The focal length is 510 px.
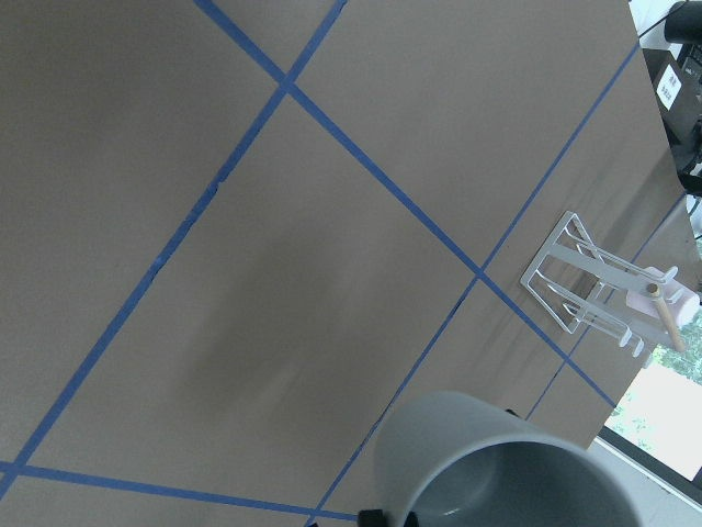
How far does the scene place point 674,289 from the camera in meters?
0.740

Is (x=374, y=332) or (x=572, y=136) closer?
(x=374, y=332)

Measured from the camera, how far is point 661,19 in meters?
0.904

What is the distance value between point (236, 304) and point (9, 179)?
212mm

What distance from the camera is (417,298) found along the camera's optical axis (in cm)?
64.6

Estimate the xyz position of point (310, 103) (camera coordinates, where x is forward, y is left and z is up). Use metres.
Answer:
(0.455, 0.036, 0.145)

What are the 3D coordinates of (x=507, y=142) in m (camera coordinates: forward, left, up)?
(0.631, -0.192, 0.154)

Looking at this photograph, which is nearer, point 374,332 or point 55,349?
point 55,349

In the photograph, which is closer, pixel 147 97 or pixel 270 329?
pixel 147 97

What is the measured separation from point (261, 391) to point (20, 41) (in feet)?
1.240

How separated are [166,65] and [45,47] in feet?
0.254

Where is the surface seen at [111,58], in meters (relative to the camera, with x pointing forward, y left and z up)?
(0.352, 0.166, 0.144)

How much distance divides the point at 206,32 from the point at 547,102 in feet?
1.468

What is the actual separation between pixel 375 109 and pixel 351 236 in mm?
131

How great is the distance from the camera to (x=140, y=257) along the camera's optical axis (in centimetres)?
41.7

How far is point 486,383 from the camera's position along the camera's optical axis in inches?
32.75

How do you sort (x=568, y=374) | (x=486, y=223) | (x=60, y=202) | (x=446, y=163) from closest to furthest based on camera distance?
(x=60, y=202), (x=446, y=163), (x=486, y=223), (x=568, y=374)

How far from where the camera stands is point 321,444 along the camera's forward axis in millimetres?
644

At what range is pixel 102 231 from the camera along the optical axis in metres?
0.392

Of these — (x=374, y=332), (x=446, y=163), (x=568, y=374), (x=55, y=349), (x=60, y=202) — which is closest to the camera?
(x=60, y=202)

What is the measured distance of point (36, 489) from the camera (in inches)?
17.32

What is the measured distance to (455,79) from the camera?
1.780ft

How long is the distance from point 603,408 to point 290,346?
0.965 metres
